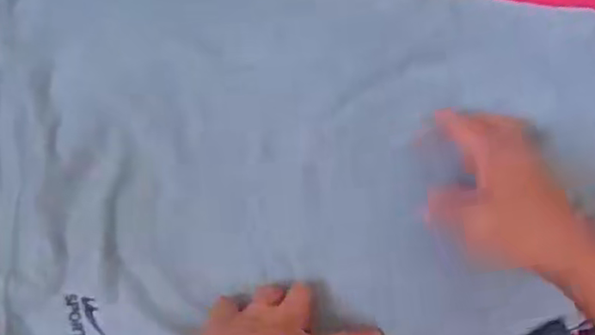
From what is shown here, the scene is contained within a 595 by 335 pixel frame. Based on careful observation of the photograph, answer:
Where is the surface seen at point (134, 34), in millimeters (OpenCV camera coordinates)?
(-112, -91, 453)

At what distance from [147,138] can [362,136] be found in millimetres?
159

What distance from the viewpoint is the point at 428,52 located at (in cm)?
47.8

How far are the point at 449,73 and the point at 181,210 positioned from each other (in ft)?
0.744

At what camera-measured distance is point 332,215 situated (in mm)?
481

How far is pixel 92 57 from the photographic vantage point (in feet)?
1.484

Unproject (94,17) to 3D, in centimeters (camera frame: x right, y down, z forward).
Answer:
(-13.7, -10.1, 44.8)

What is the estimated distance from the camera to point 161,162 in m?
0.470

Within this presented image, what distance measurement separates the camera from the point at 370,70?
47.5 cm

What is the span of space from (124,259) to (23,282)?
7.2 centimetres

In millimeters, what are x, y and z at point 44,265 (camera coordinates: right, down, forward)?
(-183, 72, 467)

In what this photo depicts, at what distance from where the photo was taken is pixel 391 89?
1.575 ft

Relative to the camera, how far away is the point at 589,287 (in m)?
0.334

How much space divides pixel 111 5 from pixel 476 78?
26.9 centimetres

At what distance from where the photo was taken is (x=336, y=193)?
0.481 m

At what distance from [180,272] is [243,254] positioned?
0.049 metres

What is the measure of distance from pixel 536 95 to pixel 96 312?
366 mm

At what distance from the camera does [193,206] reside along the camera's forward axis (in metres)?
0.475
